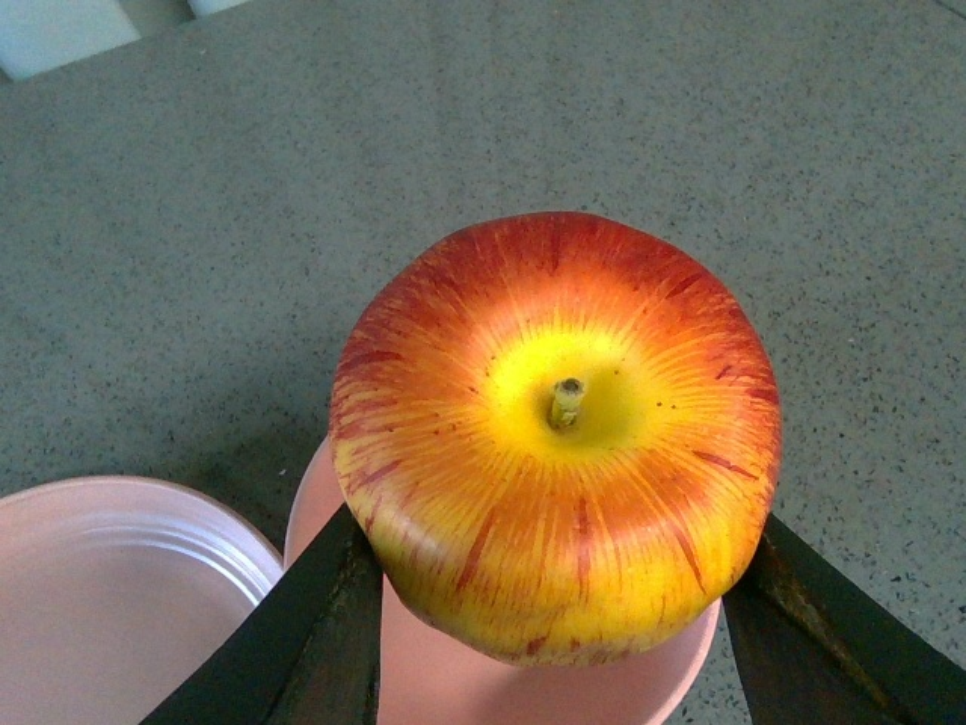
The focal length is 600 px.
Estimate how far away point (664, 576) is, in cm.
7.2
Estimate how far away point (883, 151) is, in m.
0.332
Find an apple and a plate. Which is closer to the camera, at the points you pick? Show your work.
Apple: at (554, 422), depth ≈ 8.5 cm
Plate: at (132, 574), depth ≈ 23.0 cm
Compare the depths: 8.5 < 23.0
Closer to the camera: apple
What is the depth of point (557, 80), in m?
0.370
